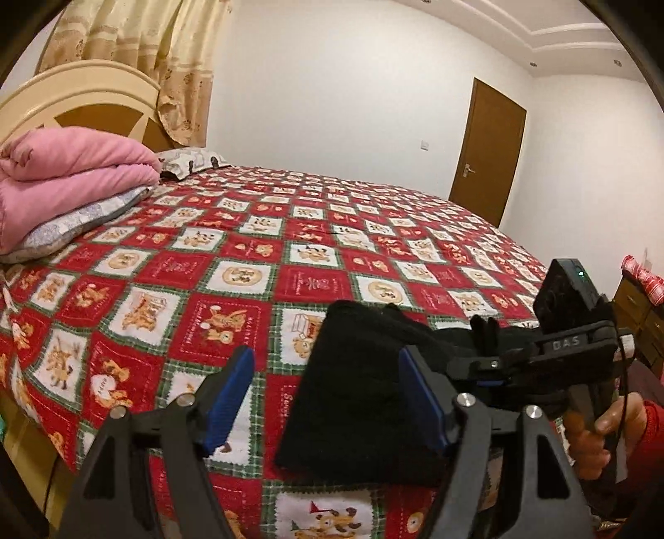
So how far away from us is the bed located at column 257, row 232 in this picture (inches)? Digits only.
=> 17.9
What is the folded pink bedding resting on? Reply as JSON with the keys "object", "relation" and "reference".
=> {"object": "folded pink bedding", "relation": "on", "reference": "patterned pillow"}
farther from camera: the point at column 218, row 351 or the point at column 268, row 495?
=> point at column 218, row 351
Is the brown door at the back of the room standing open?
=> No, it's closed.
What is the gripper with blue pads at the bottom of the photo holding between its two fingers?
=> Its fingers are open and it isn't holding anything.
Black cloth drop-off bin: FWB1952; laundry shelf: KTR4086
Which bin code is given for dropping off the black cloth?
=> The black cloth should go in bin FWB1952.
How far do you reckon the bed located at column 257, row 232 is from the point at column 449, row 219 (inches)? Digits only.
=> 35.3
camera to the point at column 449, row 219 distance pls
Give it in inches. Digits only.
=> 39.7
